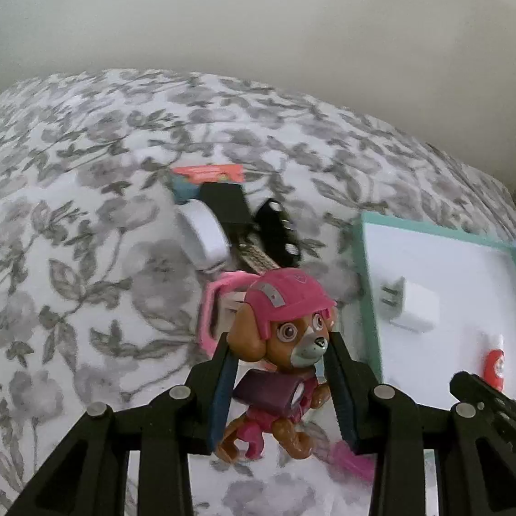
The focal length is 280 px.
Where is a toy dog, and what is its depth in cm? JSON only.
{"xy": [283, 322], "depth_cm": 9.8}
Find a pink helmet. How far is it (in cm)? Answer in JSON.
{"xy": [285, 293], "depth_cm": 10.0}
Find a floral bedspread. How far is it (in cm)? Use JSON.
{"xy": [57, 291], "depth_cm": 19.5}
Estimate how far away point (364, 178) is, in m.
0.327
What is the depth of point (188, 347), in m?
0.204
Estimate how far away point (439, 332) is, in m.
0.251
